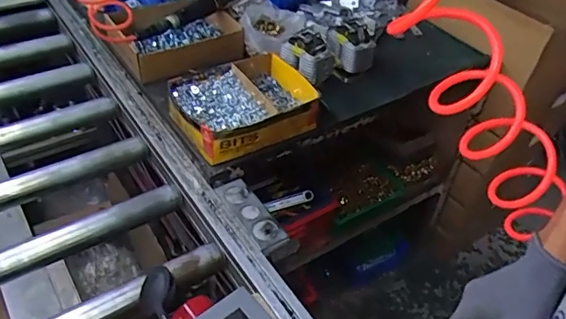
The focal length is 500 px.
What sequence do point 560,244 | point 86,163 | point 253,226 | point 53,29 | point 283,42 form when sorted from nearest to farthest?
point 560,244 → point 253,226 → point 86,163 → point 283,42 → point 53,29

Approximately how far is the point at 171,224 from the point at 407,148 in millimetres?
687

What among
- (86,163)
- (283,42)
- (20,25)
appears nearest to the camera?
(86,163)

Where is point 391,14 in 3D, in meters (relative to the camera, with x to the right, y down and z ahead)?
(0.284, -0.380, 1.303)

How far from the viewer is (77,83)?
3.679ft

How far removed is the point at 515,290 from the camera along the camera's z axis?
0.50m

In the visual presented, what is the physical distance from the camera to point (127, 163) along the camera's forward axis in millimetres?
944

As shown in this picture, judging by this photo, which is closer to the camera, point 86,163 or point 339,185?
point 86,163

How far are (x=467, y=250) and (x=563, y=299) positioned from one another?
1.27m

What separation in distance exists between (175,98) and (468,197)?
100.3 centimetres

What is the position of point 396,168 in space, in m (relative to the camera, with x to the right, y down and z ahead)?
(0.319, 0.026, 1.401)

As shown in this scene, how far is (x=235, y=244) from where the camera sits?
0.76 m

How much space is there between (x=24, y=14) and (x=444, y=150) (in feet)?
3.66

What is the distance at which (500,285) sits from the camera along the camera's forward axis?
516 mm

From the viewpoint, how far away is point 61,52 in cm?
114.2

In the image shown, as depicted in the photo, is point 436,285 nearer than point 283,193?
No

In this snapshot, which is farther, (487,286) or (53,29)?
(53,29)

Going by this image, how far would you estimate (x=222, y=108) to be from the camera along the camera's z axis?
0.91 metres

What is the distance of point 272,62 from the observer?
1.02 m

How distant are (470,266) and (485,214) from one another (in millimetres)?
193

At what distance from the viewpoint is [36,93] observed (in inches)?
41.88

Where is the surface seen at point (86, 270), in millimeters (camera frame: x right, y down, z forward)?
(-490, 278, 1248)

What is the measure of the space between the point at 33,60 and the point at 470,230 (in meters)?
1.37
